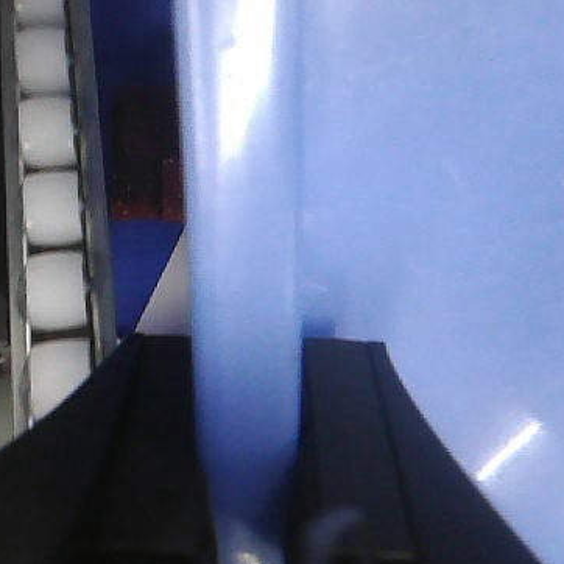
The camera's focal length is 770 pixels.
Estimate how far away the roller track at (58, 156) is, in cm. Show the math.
Actual size ≈ 4.3 cm
Endpoints: (6, 159), (100, 155)
Size in the image = √((100 - 6)² + (159 - 155)²) = 94 px
Depth = focal length × actual size / size in the image = 770 × 4.3 / 94 = 35.2 cm
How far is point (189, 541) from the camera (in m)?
0.07
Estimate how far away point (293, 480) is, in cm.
9.2
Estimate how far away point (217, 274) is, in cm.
9.1
